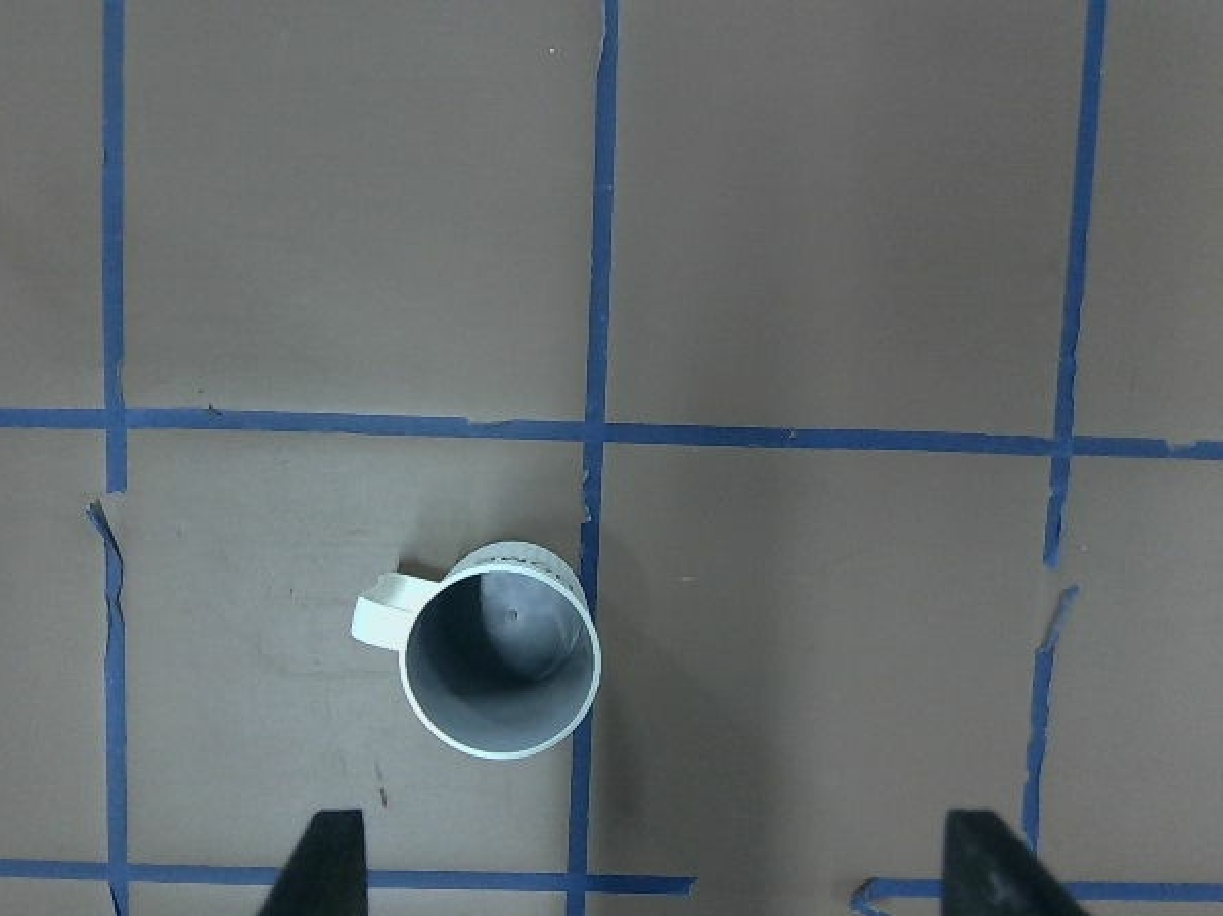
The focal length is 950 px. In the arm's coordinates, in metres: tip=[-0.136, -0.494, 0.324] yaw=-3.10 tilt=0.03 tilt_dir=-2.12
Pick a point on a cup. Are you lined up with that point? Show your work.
Cup: at (497, 645)
Spot straight below the gripper: (588, 555)
Error right in the picture ~ -0.047 m
Error up in the picture ~ -0.046 m
Picture right, in the arm's axes = (cos(yaw), sin(yaw)) = (cos(-3.10), sin(-3.10)) = (-0.999, -0.042)
Picture up, in the arm's axes = (-sin(yaw), cos(yaw)) = (0.042, -0.999)
Move = error right * picture right + error up * picture up = -0.047 * (-0.999, -0.042) + (-0.046) * (0.042, -0.999) = (0.045, 0.048) m
Goal = tip + move = (-0.136, -0.494) + (0.045, 0.048) = (-0.091, -0.446) m
Length of the move = sqrt(0.045**2 + 0.048**2) = 0.066 m
Lined up (within 0.02 m)? 0.066 >= 0.02, so no
